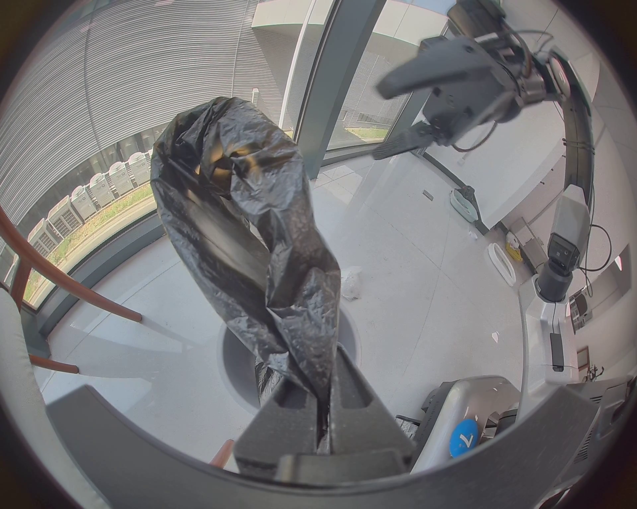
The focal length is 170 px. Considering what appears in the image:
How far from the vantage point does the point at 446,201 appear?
149.2 cm

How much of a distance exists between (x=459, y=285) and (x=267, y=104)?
130.7 cm

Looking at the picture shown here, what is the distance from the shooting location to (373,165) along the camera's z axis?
1.328m

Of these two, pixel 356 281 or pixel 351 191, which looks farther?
pixel 351 191

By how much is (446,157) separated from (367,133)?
184.7 cm

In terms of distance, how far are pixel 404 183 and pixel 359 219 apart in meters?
0.849

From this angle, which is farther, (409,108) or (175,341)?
(409,108)

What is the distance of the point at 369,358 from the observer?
48.6 cm

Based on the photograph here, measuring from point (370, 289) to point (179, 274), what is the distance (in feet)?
2.184

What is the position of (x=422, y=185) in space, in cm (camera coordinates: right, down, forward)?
(103.9, -69.0, 148.3)

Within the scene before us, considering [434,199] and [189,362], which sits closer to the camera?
[189,362]

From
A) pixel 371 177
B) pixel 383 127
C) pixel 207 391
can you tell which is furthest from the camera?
pixel 383 127

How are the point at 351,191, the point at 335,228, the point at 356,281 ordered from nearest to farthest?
1. the point at 356,281
2. the point at 335,228
3. the point at 351,191

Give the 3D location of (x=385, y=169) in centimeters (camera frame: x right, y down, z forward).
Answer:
(59.8, -75.6, 137.4)

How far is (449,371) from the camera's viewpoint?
511mm

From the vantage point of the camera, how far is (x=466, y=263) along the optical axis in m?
0.970

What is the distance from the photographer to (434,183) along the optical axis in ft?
5.533

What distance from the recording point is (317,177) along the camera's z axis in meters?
0.935

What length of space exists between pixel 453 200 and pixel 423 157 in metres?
1.406

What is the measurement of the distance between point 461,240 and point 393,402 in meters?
1.290

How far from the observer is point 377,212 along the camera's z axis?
3.038 ft

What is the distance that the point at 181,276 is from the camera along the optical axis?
45.3 centimetres

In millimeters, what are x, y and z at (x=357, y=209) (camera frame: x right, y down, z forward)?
(210, -238, 887)
